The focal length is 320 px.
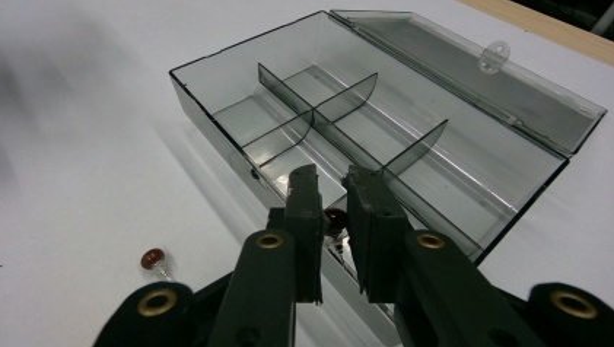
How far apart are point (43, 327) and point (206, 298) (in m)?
0.138

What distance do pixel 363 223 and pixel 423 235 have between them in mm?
14

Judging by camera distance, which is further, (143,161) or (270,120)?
(270,120)

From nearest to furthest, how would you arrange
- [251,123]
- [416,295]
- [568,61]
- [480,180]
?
[416,295] → [480,180] → [251,123] → [568,61]

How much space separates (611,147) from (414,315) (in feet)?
0.803

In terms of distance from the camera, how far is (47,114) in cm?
22.4

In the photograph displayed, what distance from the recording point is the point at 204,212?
0.598ft

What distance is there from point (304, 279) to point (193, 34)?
0.928 feet

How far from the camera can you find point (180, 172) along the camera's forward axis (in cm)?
19.8

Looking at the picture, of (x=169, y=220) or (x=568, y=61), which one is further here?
(x=568, y=61)

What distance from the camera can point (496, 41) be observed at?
29.3cm

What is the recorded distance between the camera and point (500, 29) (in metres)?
0.307

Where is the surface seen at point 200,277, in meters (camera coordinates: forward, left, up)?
(0.160, 0.054, -0.053)

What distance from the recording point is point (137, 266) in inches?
6.41

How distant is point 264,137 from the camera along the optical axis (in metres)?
0.183

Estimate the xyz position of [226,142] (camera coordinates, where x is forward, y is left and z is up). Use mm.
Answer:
(160, 41, 16)

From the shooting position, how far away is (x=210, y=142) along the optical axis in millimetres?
204
